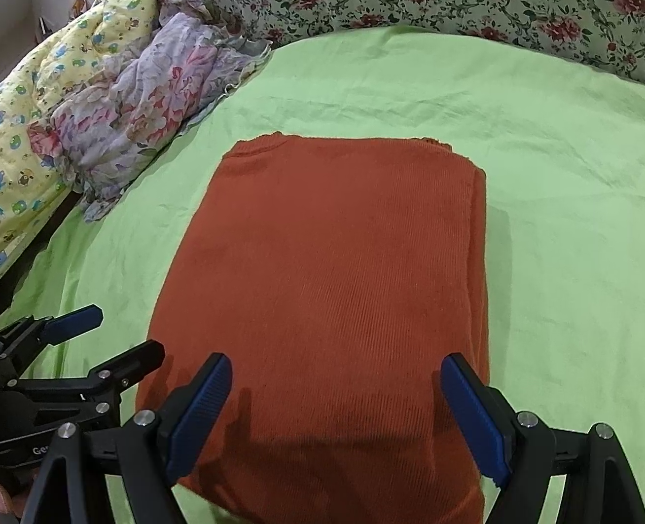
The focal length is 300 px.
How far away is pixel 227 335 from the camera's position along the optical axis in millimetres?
175

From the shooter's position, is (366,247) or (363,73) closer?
(366,247)

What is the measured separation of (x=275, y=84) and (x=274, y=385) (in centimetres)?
40.0

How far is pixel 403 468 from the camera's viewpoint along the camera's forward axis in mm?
109

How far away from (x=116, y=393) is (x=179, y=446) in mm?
88

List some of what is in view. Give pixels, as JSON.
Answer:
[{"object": "yellow cartoon-print quilt", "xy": [17, 145]}]

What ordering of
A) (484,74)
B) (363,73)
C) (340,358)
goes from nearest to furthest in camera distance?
1. (340,358)
2. (484,74)
3. (363,73)

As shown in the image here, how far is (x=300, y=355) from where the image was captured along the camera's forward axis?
15.3cm

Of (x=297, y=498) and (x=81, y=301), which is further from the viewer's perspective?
(x=81, y=301)

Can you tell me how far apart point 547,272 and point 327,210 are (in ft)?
0.525

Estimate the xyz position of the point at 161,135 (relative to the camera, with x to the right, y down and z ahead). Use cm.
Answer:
(-27.3, -21.4, 43.3)

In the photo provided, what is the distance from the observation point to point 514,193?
0.203m

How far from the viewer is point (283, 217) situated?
0.697 ft

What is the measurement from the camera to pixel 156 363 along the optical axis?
6.20 inches

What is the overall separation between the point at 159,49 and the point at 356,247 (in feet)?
1.717

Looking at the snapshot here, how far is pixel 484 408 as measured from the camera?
7.5 centimetres

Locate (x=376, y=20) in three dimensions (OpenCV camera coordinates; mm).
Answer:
(70, -342, 327)

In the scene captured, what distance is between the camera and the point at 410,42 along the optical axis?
30.3 cm
